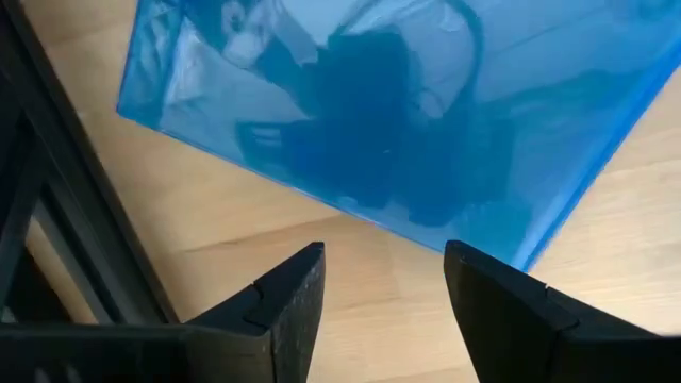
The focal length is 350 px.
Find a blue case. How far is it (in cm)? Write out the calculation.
Location: (441, 112)
Edges: (168, 135), (626, 135)
Size in pixels = 626 - 168 = 458 px
Actual size ≈ 18.6 cm
Depth = focal length * actual size / size in pixels = 350 * 18.6 / 458 = 14.2 cm
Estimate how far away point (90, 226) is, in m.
0.140
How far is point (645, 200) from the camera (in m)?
0.146
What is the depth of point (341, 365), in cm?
17.6
